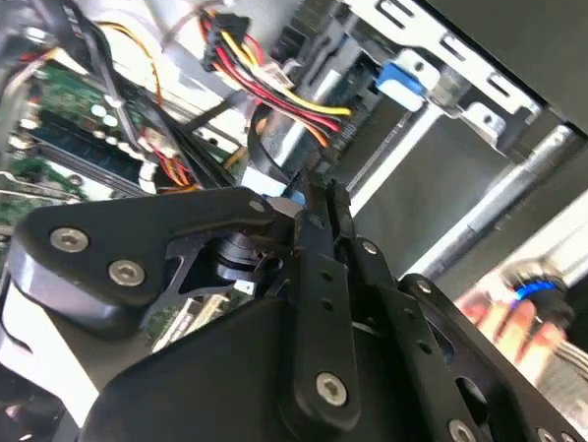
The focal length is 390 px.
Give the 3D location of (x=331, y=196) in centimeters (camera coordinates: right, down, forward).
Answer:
(1.4, -0.9, 14.8)

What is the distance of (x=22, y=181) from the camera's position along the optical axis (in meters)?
0.298

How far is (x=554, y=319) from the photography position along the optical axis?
1.245 ft

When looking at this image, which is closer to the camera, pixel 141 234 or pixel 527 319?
pixel 141 234

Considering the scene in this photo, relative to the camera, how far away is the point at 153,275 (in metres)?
0.073

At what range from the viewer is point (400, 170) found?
10.67 inches

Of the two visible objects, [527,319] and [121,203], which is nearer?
[121,203]

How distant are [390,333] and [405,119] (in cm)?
9.7

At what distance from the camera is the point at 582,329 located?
0.690m

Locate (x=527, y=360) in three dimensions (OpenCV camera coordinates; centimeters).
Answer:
(22.6, 13.5, 37.5)

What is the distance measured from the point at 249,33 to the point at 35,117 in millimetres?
162

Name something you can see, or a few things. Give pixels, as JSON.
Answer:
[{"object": "flat black disk wire", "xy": [263, 152]}]

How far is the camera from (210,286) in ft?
0.342

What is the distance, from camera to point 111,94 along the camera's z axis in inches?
8.63

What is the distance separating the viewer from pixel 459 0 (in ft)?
0.369

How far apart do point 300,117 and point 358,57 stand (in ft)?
0.103

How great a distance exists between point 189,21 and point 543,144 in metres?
0.232

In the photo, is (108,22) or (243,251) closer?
(243,251)
